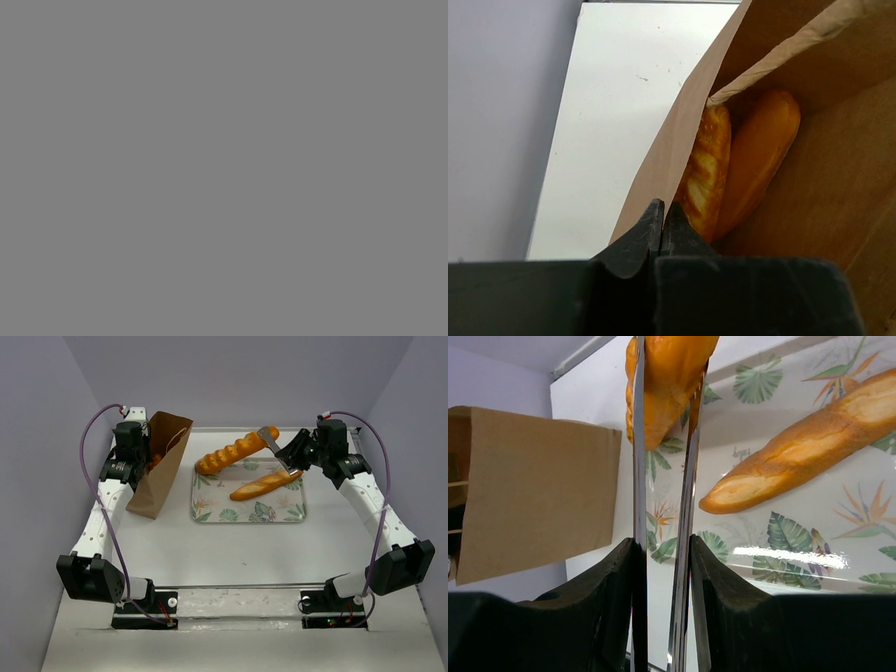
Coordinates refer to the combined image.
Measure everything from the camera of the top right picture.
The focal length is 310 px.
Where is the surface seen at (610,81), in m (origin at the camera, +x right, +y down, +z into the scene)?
(-0.094, -0.131, 0.473)

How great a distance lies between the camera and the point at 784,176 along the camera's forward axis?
0.792ft

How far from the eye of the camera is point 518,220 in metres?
0.449

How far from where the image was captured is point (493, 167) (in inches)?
15.95

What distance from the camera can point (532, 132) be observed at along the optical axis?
0.467 metres

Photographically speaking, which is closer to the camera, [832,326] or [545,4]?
[832,326]

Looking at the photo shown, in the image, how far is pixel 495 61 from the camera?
39.3 cm

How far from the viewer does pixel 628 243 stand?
0.091m

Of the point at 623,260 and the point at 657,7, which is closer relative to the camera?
the point at 623,260

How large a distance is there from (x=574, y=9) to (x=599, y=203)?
0.337 meters

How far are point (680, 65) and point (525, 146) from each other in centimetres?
25.7

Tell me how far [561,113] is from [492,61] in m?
0.113

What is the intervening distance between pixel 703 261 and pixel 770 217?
0.727ft

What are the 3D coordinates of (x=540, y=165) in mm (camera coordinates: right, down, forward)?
(-198, -3, 467)

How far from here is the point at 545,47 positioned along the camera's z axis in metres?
0.484

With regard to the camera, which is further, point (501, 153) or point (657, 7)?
point (657, 7)

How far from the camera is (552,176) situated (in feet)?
1.490
